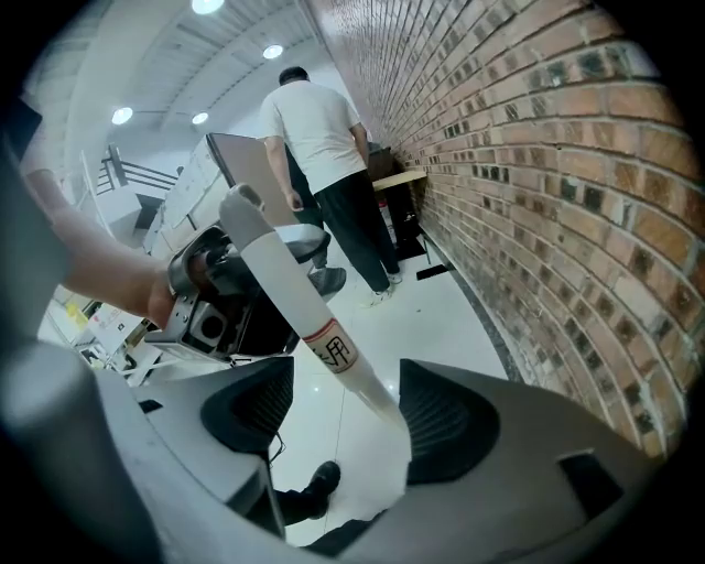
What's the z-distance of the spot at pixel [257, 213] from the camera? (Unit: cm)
6.7

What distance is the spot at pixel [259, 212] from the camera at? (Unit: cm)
6.9

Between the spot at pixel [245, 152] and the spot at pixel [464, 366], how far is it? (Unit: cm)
248.8

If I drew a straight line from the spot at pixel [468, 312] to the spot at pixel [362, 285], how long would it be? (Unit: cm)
87.3

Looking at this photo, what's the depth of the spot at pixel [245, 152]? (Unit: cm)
132.4

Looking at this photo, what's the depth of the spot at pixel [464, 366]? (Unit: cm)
64.4

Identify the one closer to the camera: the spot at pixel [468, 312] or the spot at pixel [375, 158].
spot at pixel [468, 312]

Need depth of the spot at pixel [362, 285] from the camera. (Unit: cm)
148.6

